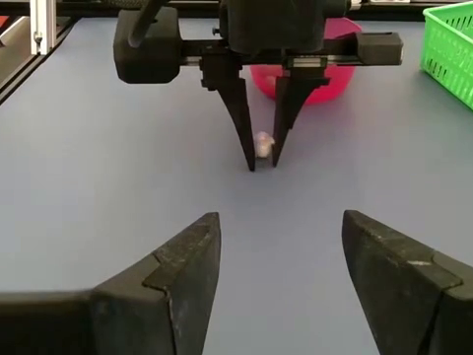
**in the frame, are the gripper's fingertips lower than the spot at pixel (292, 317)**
no

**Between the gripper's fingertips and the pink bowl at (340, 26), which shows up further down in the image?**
the gripper's fingertips

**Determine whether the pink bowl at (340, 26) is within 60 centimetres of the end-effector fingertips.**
yes

